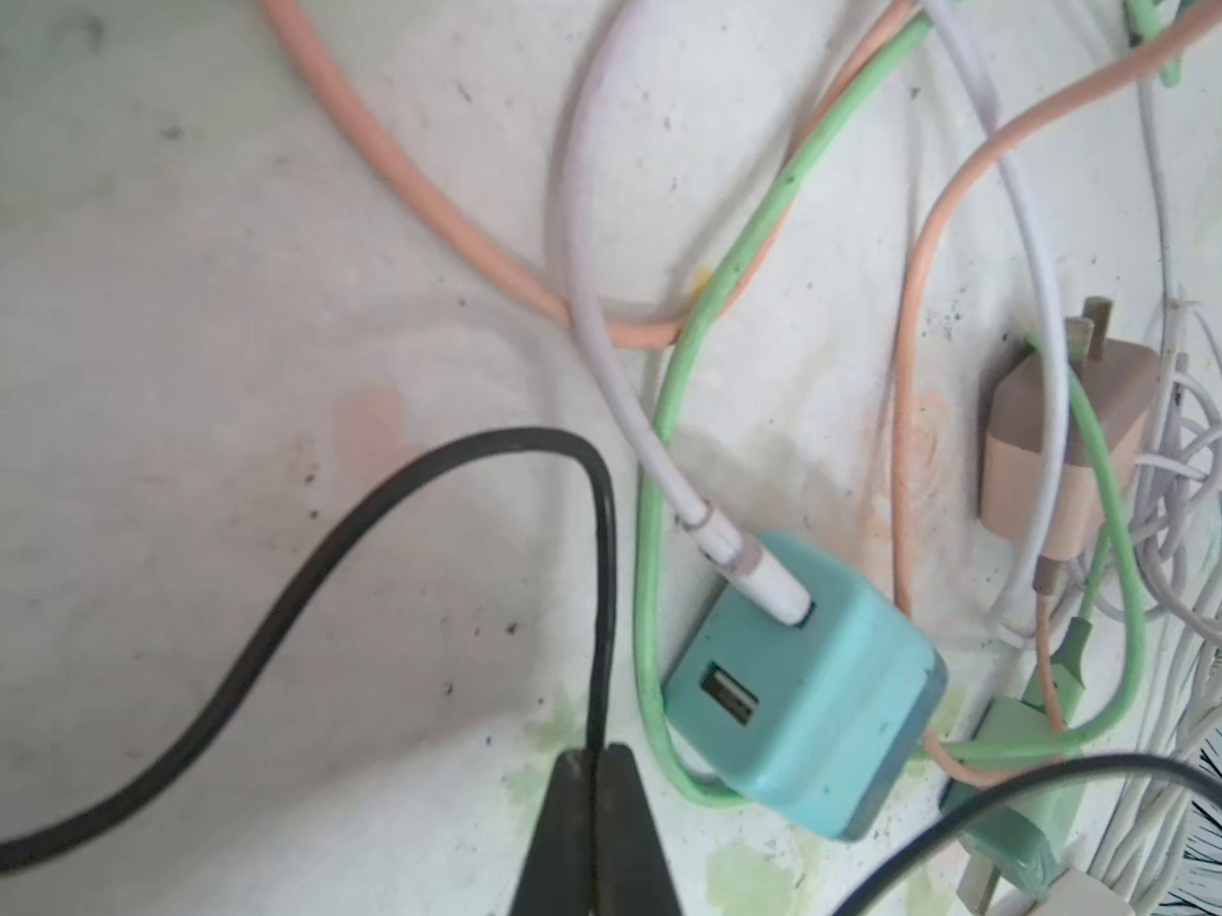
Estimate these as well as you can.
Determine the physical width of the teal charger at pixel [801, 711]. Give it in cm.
~4.8 centimetres

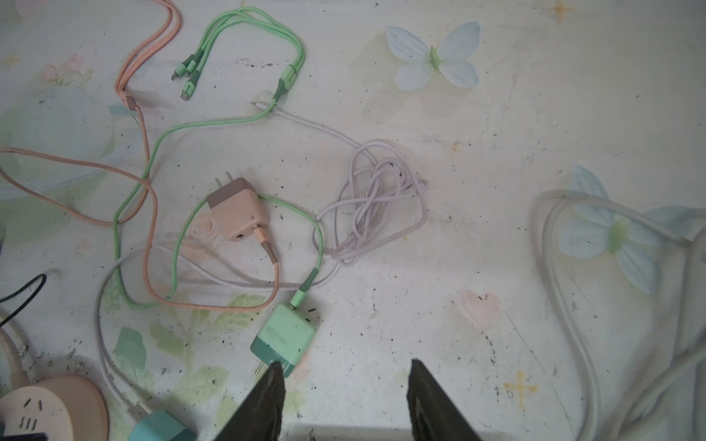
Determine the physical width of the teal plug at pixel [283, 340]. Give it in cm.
~4.1 centimetres

